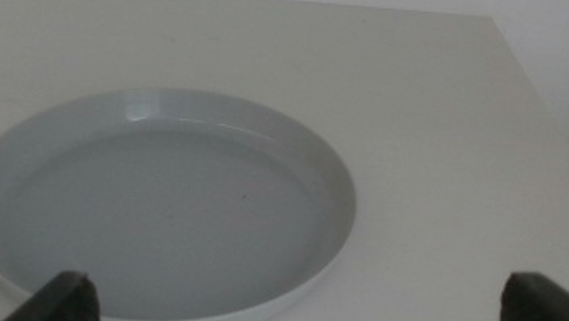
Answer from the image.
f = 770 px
**How far is the grey bowl near x=158, y=208 from where the picture was taken?
A: 39.2 centimeters
B: 10.4 centimeters
C: 20.2 centimeters
D: 76.3 centimeters**
A

**Say whether pixel x=82, y=34 sits closer to the lens than pixel x=415, y=157 does.
A: No
B: Yes**
A

**What distance is pixel x=225, y=270 from the camera at?
A: 18.7 centimeters
B: 35.9 centimeters**
B

